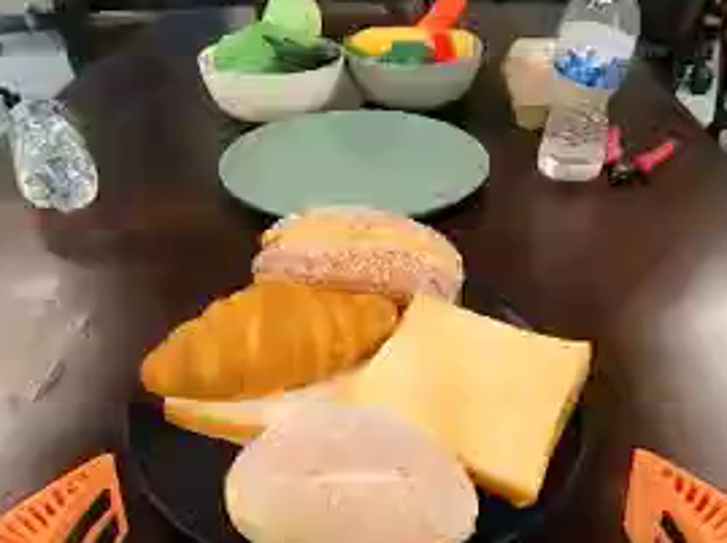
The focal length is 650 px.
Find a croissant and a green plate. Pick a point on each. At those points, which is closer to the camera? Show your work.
Croissant: at (258, 341), depth ≈ 33.4 cm
Green plate: at (355, 166), depth ≈ 62.7 cm
Compare the depths: 33.4 < 62.7
Answer: croissant
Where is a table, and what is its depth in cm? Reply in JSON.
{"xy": [704, 398], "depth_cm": 37.5}
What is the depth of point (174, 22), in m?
1.098
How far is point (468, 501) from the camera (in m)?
0.284
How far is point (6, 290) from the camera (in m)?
0.462
